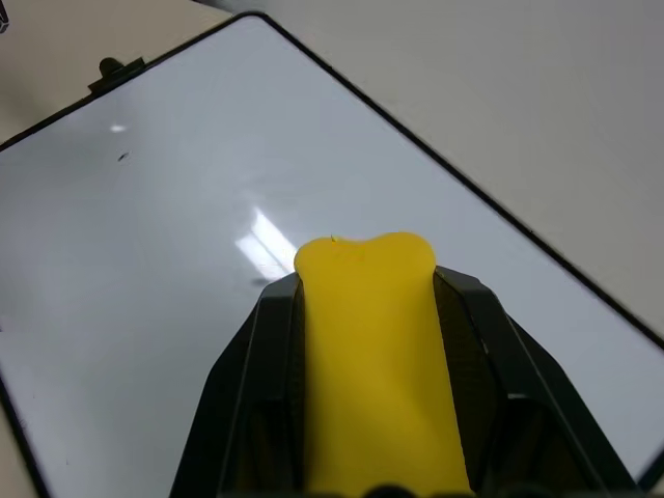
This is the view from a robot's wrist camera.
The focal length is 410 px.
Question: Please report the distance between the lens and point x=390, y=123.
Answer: The depth at point x=390, y=123 is 18.3 cm.

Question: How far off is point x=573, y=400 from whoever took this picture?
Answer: The distance between the lens and point x=573, y=400 is 6.1 cm.

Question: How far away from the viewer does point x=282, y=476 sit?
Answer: From where the picture was taken, point x=282, y=476 is about 6.4 cm away.

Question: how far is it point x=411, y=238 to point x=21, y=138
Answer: A string stretched from point x=411, y=238 to point x=21, y=138 would measure 19.9 cm.

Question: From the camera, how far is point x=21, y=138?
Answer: Point x=21, y=138 has a depth from the camera of 19.6 cm.

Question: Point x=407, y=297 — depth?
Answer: The photo places point x=407, y=297 at a depth of 9.4 cm.

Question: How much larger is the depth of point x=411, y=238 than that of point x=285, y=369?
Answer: The depth of point x=411, y=238 minus the depth of point x=285, y=369 comes out to 4.2 cm.

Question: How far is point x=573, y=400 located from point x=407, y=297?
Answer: The 3D distance between point x=573, y=400 and point x=407, y=297 comes to 3.9 cm.

